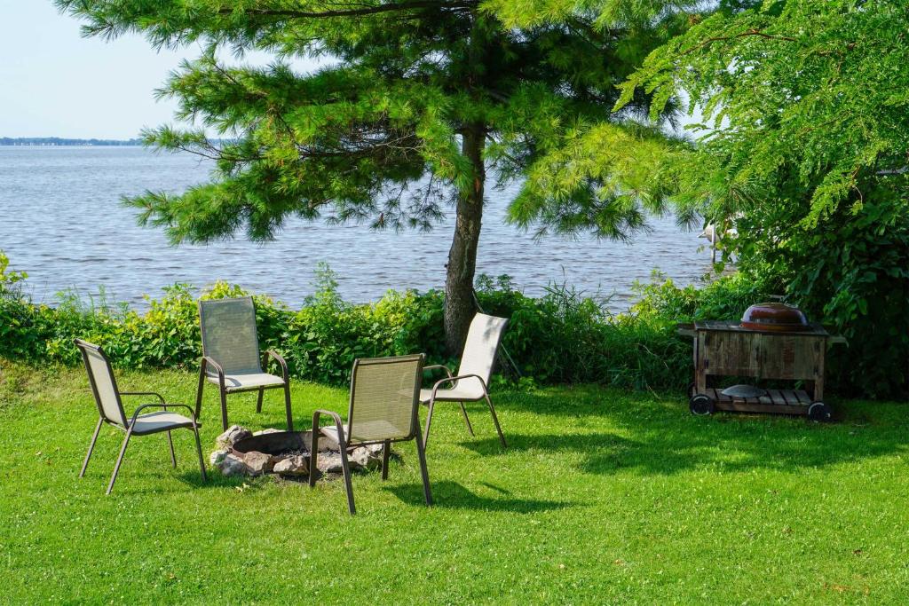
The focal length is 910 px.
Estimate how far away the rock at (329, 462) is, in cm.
580.5
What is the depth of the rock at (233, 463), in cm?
576.2
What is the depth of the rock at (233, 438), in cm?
626.6
